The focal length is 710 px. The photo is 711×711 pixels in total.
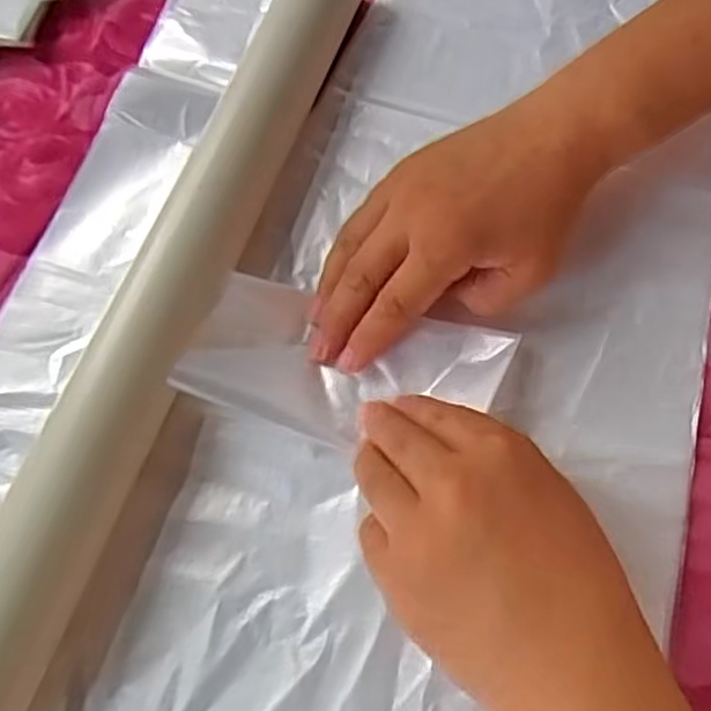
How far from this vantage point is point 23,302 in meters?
0.357

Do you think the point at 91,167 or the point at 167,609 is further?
the point at 91,167

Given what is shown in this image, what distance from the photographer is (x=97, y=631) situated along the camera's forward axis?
12.65 inches

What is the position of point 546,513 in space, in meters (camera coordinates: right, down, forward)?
(0.063, 0.050, 0.236)

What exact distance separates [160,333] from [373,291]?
86mm

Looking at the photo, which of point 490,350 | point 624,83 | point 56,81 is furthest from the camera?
point 56,81

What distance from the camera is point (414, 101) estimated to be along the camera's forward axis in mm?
352

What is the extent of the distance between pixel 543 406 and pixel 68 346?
0.211 m

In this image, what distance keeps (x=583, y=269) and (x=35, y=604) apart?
0.805ft

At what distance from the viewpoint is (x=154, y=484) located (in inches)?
12.98

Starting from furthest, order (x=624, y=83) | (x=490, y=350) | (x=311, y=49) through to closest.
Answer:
(x=311, y=49) → (x=490, y=350) → (x=624, y=83)

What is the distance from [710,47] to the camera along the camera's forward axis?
10.18 inches

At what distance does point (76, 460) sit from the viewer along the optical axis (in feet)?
1.019

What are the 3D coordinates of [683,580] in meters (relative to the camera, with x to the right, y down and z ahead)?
(0.132, 0.089, 0.286)

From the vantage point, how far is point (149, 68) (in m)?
0.379

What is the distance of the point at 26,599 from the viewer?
0.993ft

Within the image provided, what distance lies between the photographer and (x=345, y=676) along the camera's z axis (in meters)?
0.303

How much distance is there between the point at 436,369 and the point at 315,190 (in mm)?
109

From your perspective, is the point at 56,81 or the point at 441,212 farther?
the point at 56,81

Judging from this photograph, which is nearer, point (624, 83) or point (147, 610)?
point (624, 83)

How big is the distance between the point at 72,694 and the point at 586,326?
240 mm

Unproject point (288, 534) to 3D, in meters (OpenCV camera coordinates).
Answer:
(-0.022, 0.067, 0.317)
